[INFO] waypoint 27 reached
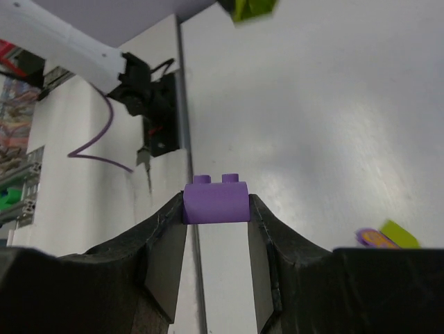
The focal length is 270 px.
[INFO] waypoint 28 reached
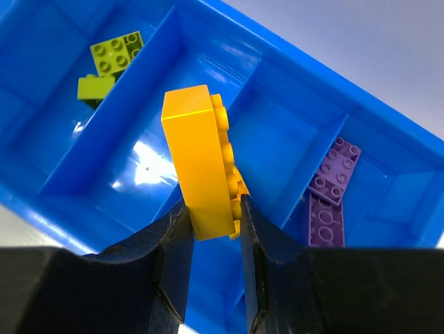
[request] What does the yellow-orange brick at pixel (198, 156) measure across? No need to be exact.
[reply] 1 inch
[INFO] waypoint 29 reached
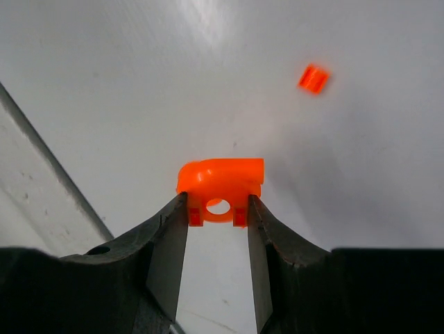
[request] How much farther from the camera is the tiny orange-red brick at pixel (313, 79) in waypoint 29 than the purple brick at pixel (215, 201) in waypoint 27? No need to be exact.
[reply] 2 inches
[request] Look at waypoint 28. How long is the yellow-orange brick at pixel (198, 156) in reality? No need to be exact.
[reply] 3 inches
